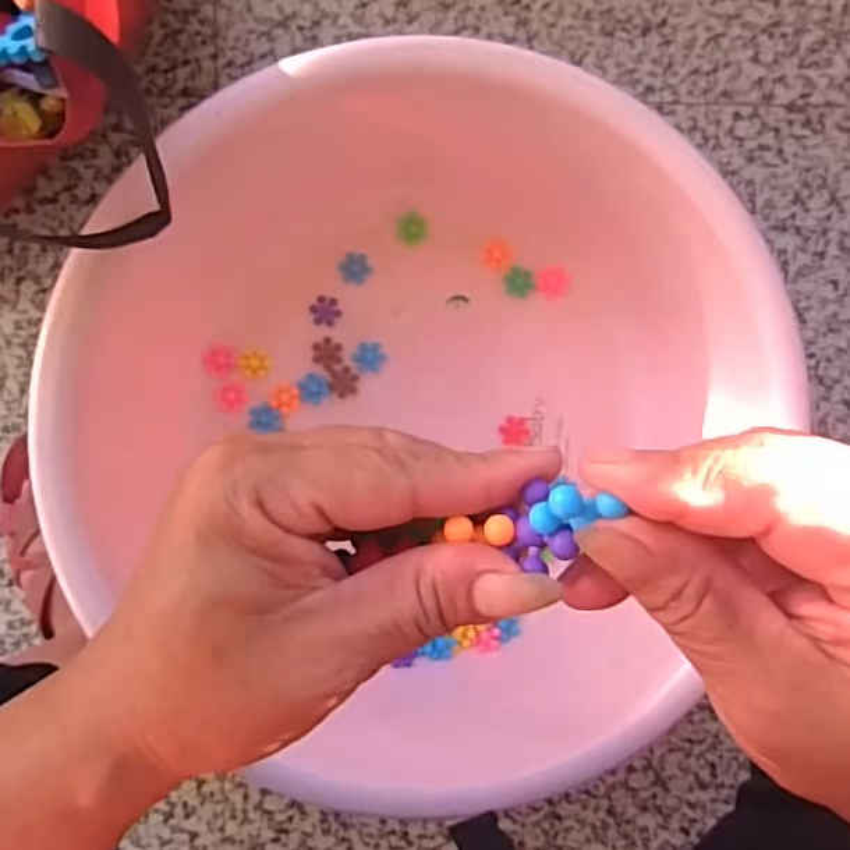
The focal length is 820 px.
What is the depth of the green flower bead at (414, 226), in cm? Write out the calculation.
Edges: (413, 210), (413, 246)
True size: about 2.9 cm
Size in the image = 246 - 210 = 36 px
Distance from the camera = focal length * true size / size in the image = 820 * 2.9 / 36 = 66.1 cm
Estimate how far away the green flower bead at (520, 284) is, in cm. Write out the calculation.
Edges: (518, 265), (518, 298)
True size: about 2.7 cm
Size in the image = 298 - 265 = 33 px
Distance from the camera = focal length * true size / size in the image = 820 * 2.7 / 33 = 67.1 cm
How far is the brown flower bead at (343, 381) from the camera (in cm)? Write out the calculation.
Edges: (343, 365), (343, 398)
True size: about 2.8 cm
Size in the image = 398 - 365 = 33 px
Distance from the camera = focal length * true size / size in the image = 820 * 2.8 / 33 = 69.6 cm
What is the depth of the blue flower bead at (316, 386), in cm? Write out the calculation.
Edges: (298, 388), (331, 388)
True size: about 2.7 cm
Size in the image = 331 - 298 = 33 px
Distance from the camera = focal length * true size / size in the image = 820 * 2.7 / 33 = 67.1 cm
